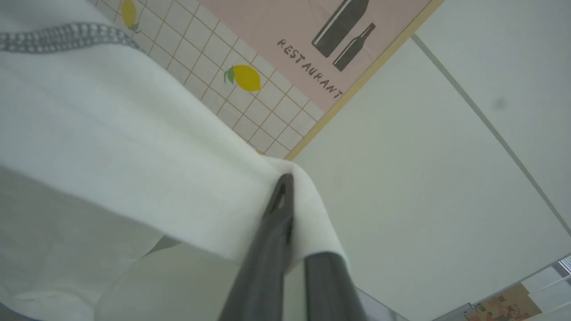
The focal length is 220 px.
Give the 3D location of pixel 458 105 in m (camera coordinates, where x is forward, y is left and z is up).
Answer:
(0.634, -0.513, 0.162)

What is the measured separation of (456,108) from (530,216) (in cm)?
58.7

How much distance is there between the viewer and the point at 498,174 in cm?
72.4

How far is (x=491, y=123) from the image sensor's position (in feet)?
2.134

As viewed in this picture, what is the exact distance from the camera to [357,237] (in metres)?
0.890

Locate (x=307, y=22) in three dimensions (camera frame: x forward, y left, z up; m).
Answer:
(0.428, -0.044, 0.272)

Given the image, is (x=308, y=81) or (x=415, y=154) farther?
(x=415, y=154)

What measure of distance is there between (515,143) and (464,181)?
186 millimetres

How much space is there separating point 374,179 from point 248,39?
0.593 meters

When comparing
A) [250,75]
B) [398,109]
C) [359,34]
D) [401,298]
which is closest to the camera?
[359,34]

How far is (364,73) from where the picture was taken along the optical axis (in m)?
0.464

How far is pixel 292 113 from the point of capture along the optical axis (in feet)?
1.676

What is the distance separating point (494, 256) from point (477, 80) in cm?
78.5

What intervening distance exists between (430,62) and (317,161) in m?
0.426

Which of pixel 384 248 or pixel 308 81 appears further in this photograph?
pixel 384 248

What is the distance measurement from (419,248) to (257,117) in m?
0.867

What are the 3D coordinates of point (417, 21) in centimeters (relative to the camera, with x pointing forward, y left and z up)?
(43.1, -26.8, 28.2)

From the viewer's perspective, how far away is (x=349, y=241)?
904mm

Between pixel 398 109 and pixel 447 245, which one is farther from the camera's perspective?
pixel 447 245

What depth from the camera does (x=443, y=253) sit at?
0.901 metres

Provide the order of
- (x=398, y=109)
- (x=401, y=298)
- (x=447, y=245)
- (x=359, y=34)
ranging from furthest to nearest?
(x=401, y=298)
(x=447, y=245)
(x=398, y=109)
(x=359, y=34)

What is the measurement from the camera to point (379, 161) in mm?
731

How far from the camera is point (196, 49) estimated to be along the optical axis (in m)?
0.465
